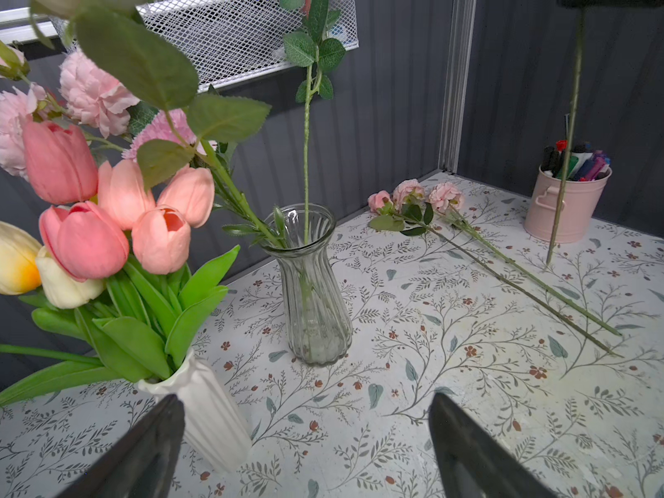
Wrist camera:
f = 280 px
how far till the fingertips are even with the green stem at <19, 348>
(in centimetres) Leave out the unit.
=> 7.3
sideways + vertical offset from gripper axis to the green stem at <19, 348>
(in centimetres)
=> 18.7 left, then 4.9 down
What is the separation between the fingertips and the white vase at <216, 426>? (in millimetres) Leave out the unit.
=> 244
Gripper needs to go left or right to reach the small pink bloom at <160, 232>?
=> left
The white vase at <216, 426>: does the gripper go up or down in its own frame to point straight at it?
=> down
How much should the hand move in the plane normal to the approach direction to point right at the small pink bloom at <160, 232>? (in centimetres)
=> 8.6 left, then 2.0 up
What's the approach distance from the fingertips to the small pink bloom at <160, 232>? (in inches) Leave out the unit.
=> 3.6
